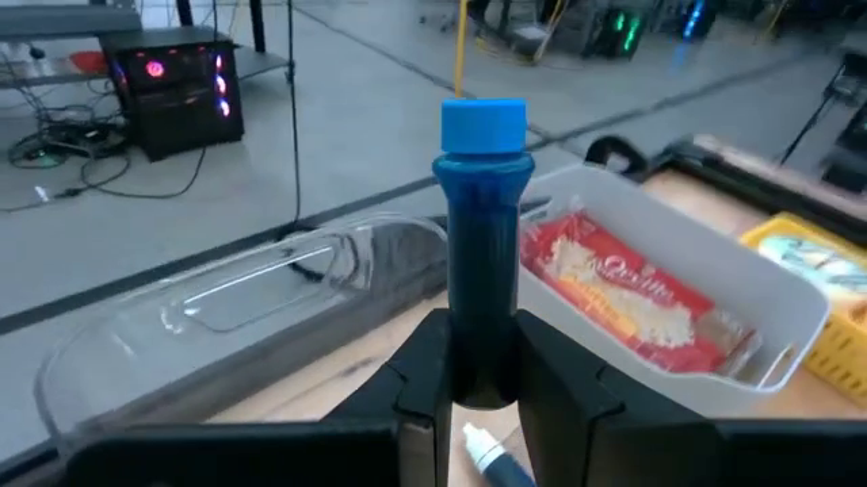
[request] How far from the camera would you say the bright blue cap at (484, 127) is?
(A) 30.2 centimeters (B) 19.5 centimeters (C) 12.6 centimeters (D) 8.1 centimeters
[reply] D
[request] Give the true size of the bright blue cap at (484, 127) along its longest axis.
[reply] 1.6 centimeters
